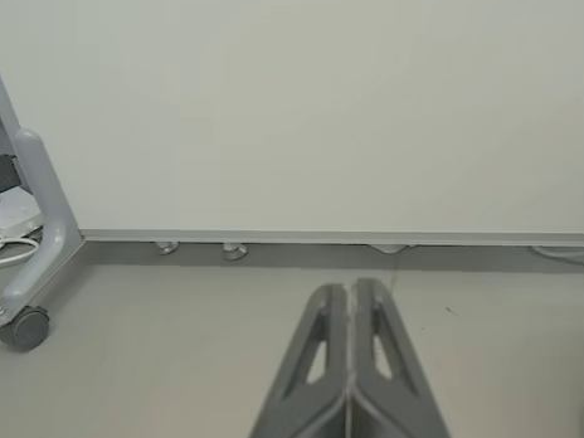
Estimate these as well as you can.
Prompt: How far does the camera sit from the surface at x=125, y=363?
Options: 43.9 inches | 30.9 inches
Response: 30.9 inches

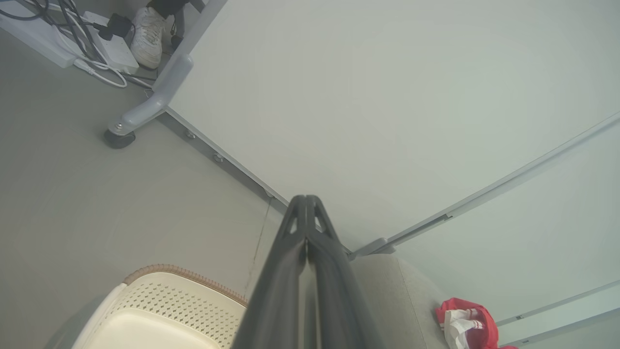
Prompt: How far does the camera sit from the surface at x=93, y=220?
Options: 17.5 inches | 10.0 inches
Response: 17.5 inches

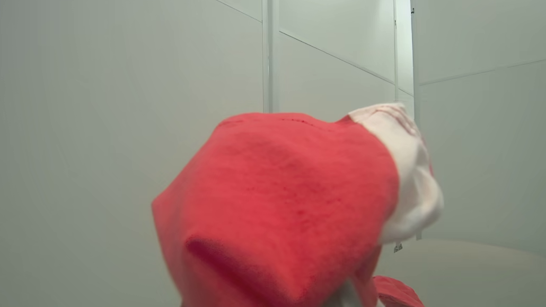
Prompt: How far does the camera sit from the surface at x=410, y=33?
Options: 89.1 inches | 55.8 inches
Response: 55.8 inches

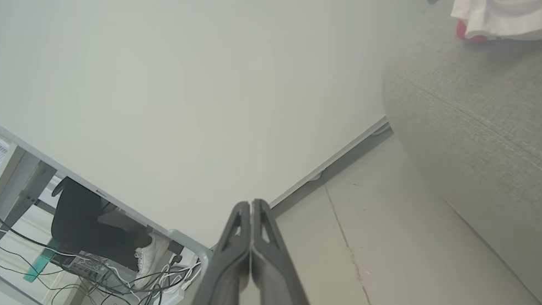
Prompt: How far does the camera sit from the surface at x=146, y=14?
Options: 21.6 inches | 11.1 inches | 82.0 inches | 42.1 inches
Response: 21.6 inches

